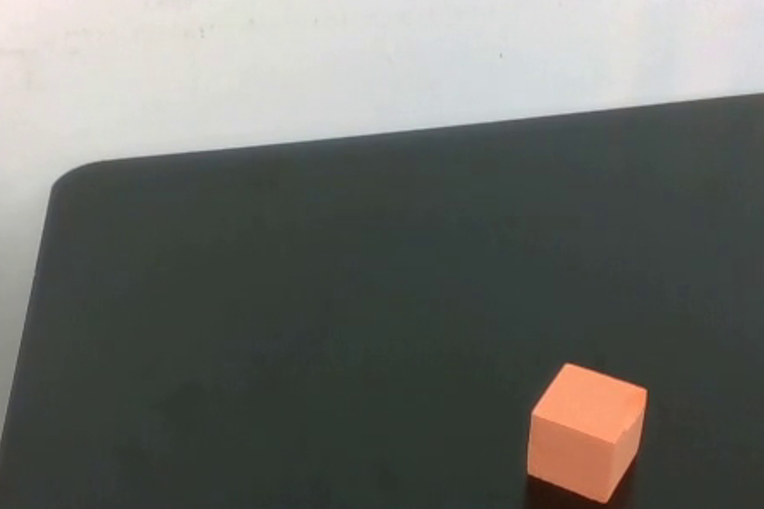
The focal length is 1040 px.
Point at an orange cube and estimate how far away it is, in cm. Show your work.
Location: (588, 417)
Edges: (566, 487), (603, 376)
Size in pixels = √((603 − 566)² + (487 − 376)²) = 117 px
Real size ≈ 4.9 cm
Depth = focal length × real size ÷ size in pixels = 1040 × 4.9 ÷ 117 = 43.6 cm
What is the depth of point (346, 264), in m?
0.567
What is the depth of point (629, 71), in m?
0.670
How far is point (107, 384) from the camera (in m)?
0.503
